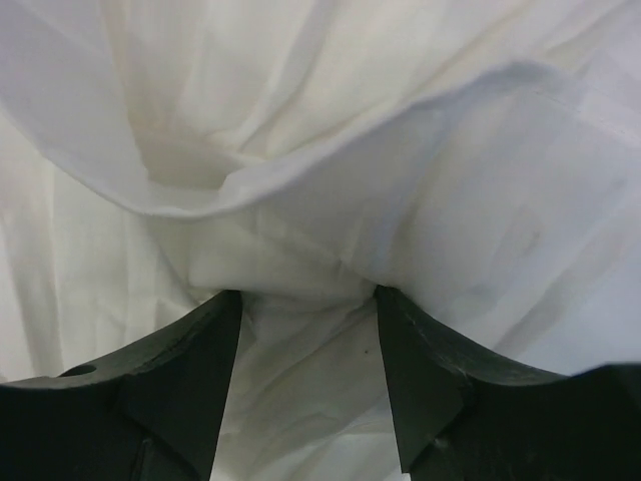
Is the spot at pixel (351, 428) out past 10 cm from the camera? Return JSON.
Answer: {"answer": true}
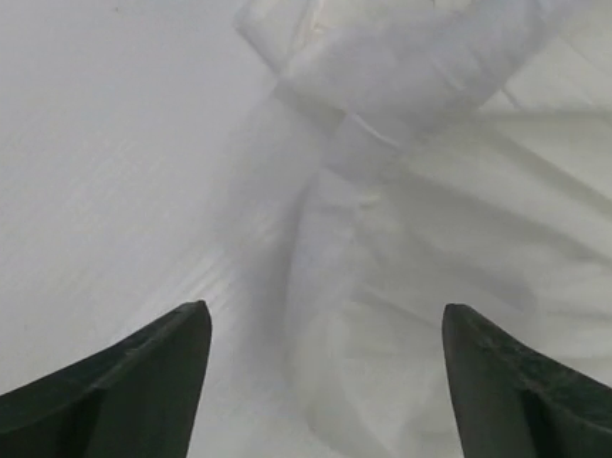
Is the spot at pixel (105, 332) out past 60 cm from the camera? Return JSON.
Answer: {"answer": false}
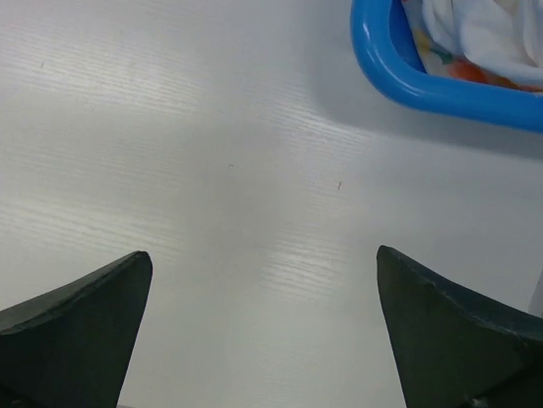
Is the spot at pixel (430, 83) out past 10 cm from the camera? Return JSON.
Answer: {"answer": true}
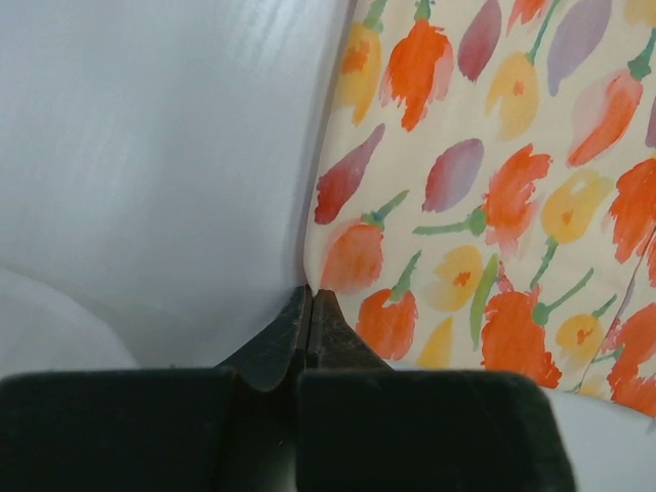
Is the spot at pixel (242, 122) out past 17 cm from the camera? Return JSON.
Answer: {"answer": false}
